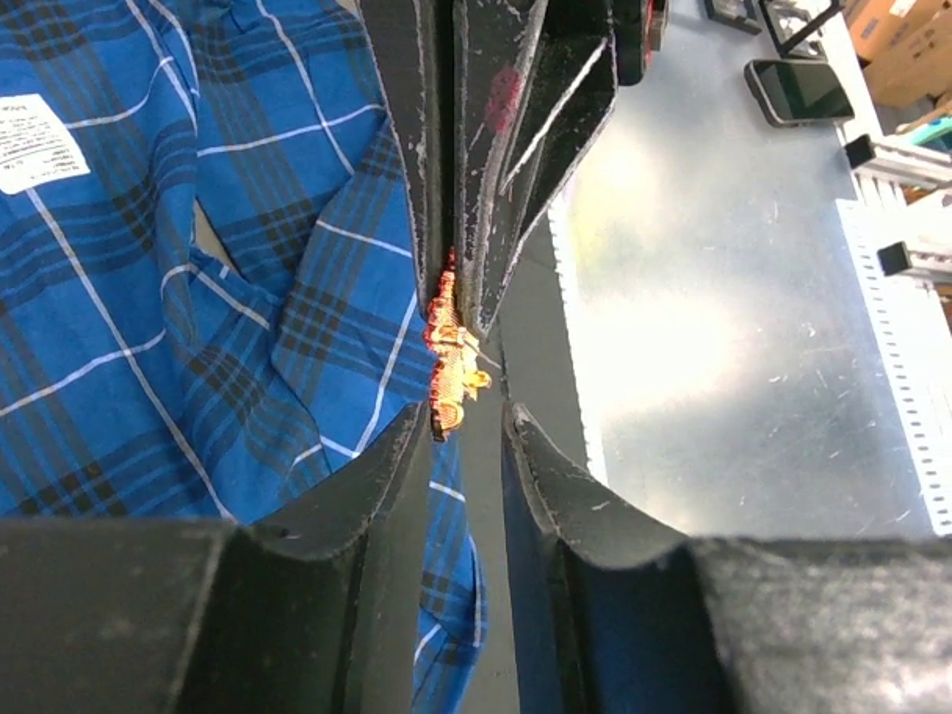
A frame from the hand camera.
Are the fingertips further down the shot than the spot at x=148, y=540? no
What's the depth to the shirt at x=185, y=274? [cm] 29.2cm
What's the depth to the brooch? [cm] 14.3cm
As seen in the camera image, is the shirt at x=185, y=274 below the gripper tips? no
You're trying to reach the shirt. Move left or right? left
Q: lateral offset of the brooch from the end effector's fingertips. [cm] left: 0.3cm
